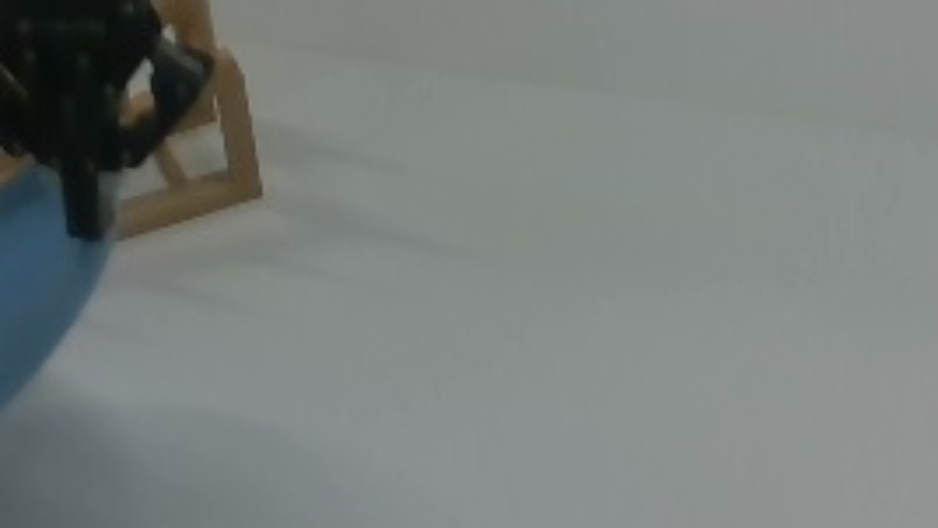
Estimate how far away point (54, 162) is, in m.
0.964
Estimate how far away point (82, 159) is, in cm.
96.1
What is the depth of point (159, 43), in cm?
93.1
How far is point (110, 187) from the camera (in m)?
0.971
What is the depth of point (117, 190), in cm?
98.1
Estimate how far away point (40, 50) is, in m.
0.932
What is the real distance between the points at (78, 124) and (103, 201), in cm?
4.8
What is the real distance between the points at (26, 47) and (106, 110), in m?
0.050
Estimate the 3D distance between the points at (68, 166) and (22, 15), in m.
0.093
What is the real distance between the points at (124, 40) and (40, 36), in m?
0.039
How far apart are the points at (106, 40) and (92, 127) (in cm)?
4.3
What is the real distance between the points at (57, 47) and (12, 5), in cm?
4.2
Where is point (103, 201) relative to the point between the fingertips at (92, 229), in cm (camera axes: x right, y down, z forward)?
0.6, -1.4, -1.9
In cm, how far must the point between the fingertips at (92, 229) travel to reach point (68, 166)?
4.3
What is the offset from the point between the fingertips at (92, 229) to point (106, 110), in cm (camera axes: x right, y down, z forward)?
1.0, -5.5, -4.1
